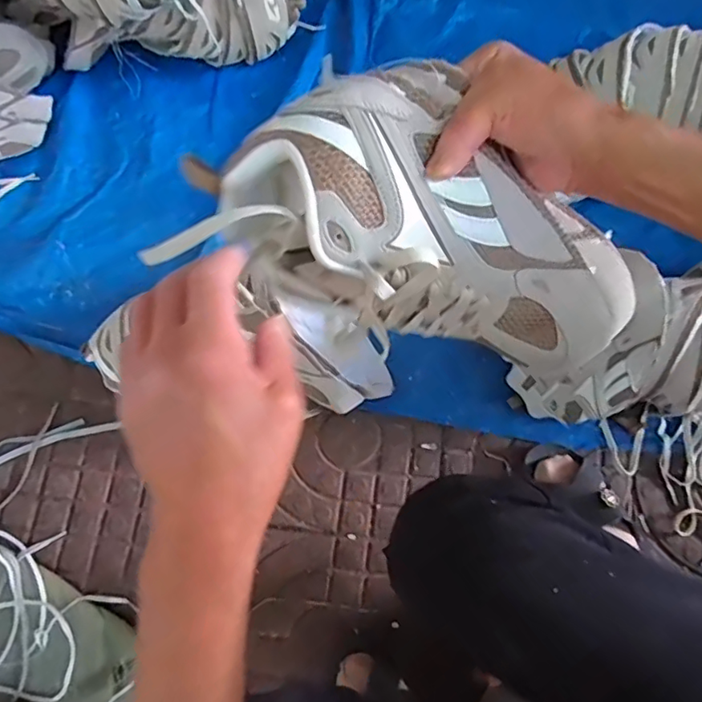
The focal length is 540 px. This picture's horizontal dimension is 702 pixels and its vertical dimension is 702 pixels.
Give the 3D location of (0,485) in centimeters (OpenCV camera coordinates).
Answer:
(-45.2, 17.5, 71.7)

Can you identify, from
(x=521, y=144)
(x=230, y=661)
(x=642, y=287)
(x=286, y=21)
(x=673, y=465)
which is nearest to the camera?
(x=230, y=661)

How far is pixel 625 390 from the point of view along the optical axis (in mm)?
599

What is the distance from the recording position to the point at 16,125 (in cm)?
78.8

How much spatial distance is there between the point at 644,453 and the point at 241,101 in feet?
2.61

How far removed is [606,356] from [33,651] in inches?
28.37

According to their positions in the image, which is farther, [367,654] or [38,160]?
[38,160]

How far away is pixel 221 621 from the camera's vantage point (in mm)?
200

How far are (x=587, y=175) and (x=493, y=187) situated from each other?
48mm

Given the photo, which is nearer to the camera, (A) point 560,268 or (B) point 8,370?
(A) point 560,268

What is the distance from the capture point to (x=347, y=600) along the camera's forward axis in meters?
0.67

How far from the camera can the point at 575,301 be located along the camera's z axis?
317 millimetres

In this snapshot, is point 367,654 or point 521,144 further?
point 367,654

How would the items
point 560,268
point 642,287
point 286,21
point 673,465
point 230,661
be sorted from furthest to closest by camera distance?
point 286,21 → point 673,465 → point 642,287 → point 560,268 → point 230,661

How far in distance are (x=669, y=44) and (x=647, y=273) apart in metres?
0.33

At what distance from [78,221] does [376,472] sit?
1.821ft

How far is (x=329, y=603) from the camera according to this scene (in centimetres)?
66.6

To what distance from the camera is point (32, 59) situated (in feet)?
2.60

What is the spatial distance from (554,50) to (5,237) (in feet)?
2.98

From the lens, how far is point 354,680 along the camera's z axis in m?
0.60

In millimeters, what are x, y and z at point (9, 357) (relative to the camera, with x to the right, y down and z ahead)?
(-460, 9, 750)

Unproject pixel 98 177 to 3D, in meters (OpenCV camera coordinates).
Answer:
(-0.377, -0.259, 0.829)

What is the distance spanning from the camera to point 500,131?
27.2 cm
